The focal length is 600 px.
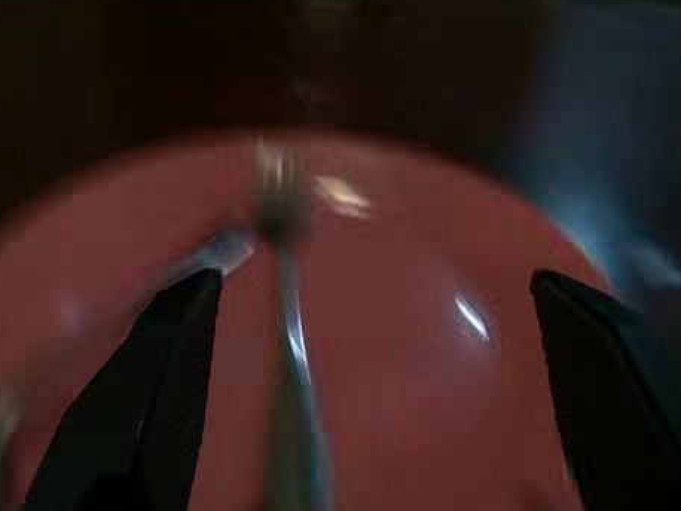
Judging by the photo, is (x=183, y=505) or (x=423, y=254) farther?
(x=423, y=254)

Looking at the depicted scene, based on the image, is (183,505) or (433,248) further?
(433,248)

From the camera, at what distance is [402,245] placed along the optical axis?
0.786 ft

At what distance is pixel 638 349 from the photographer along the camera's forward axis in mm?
82

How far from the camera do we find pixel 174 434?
82 mm

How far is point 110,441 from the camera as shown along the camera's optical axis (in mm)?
69

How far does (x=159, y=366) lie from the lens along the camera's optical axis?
3.05 inches

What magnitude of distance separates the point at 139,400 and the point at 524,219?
0.197 metres

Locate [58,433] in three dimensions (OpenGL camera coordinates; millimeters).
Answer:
(-33, -21, -71)

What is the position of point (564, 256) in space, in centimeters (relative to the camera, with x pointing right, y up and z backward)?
(8.3, 0.0, -22.9)

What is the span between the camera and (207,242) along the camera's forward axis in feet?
0.665

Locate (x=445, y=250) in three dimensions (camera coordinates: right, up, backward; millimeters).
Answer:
(40, 2, -237)

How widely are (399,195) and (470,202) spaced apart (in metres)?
0.029

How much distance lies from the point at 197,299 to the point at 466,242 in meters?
0.160

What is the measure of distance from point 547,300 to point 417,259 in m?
0.127

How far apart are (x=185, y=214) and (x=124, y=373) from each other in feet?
0.481

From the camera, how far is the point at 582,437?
0.095 m

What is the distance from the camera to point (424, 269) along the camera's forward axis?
9.02 inches

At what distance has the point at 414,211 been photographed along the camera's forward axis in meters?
0.250
